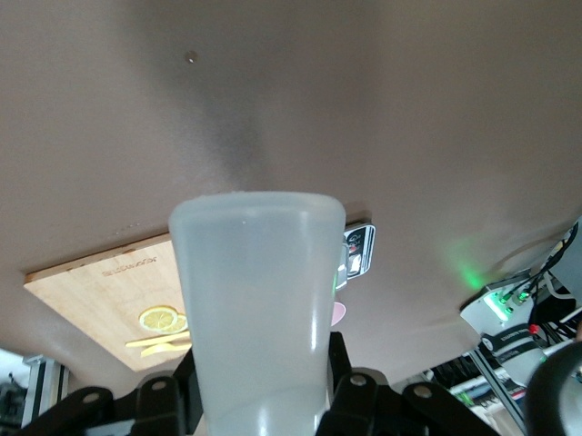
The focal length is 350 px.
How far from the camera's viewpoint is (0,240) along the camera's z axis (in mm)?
384

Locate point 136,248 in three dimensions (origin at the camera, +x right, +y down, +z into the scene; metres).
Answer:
(-0.197, 0.037, 0.442)

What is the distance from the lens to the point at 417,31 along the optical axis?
0.37 metres

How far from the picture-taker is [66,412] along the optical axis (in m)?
0.10

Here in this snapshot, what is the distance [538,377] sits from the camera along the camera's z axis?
23.7 cm

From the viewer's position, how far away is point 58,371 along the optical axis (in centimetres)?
56.2

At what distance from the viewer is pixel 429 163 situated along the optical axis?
532 millimetres

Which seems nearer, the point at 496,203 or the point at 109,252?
the point at 109,252

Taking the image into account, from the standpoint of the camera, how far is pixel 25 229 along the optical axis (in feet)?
1.26

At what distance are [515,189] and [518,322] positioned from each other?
1.707ft

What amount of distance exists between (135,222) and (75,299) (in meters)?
0.15

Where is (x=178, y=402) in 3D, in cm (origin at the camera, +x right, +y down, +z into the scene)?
(-3.4, 5.5, 10.5)

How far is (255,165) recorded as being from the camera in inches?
16.81

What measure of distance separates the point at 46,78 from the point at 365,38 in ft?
0.96

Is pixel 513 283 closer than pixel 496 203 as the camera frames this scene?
No

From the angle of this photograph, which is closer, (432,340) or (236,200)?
(236,200)

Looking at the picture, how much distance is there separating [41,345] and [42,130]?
369 mm
